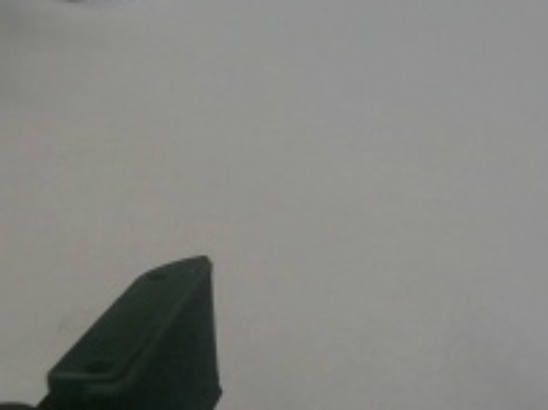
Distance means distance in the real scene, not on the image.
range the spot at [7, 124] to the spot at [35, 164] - 1.6 in
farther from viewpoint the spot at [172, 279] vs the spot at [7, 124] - the spot at [7, 124]
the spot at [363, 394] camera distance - 6.6 in
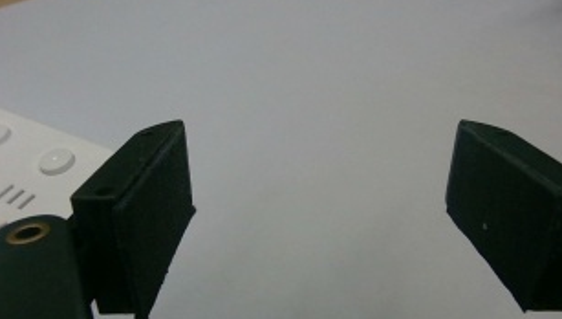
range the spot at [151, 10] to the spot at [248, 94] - 6.6 in
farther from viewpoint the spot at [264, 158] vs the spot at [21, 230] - the spot at [264, 158]
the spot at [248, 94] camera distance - 10.9 in
